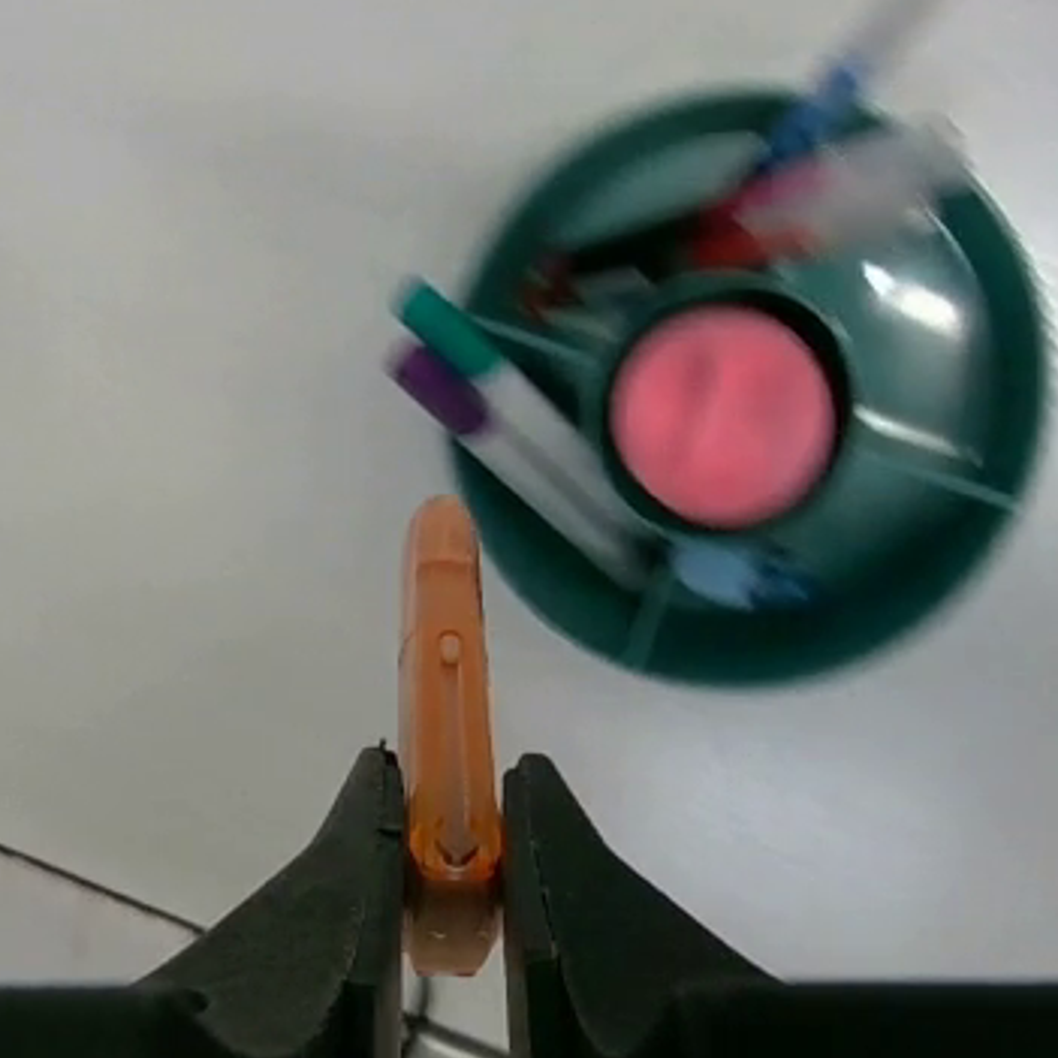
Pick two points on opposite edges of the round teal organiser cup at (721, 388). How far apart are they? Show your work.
Actual span ~ 14.7 cm
Opposite edges: (480, 268), (1003, 529)
Span in the image = sqrt((1003 - 480)**2 + (529 - 268)**2) = 585 px
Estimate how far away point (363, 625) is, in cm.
43.7
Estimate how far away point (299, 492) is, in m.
0.431
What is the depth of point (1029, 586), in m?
0.376
